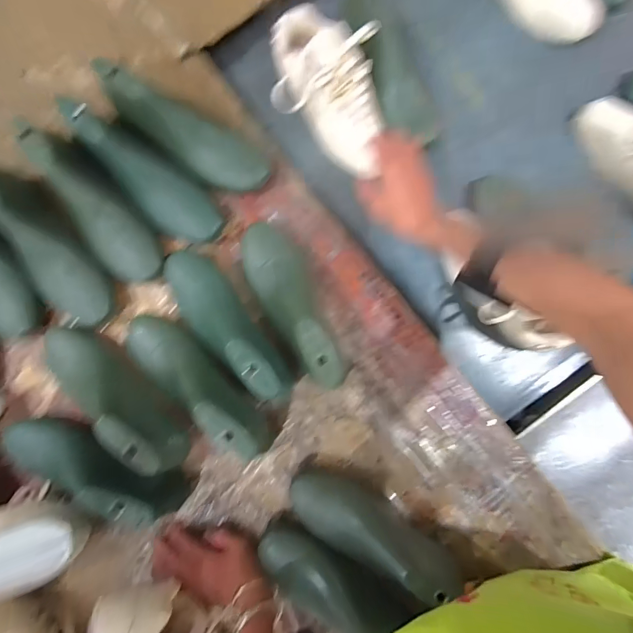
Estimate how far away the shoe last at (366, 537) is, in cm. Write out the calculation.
Opposite edges: (293, 477), (462, 593)
Actual span: about 26.6 cm
Apparent span = sqrt((462 - 293)^2 + (593 - 477)^2) = 205 px
Focal length: about 380 px
Distance from the camera = focal length * actual span / apparent span = 380 * 26.6 / 205 = 49.3 cm
